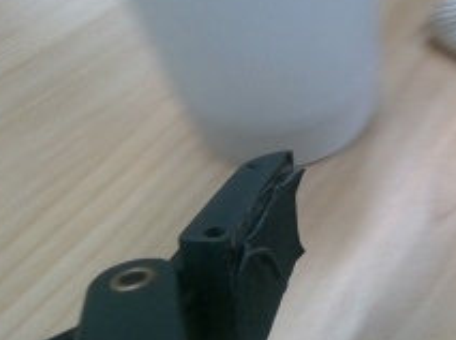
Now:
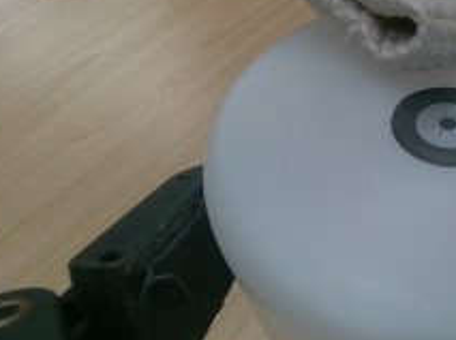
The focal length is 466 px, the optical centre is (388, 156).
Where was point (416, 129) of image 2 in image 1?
moved
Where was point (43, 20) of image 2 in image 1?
out of view
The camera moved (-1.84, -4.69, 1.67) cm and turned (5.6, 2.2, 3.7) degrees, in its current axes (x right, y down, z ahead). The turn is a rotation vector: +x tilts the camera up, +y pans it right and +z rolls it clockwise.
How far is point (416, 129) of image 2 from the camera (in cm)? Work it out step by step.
Same point in image 1: it moved, so can't triangulate
Estimated depth ≈ 6.8 cm
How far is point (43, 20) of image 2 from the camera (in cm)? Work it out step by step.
Same point in image 1: out of view, so can't triangulate
Estimated depth ≈ 31.1 cm
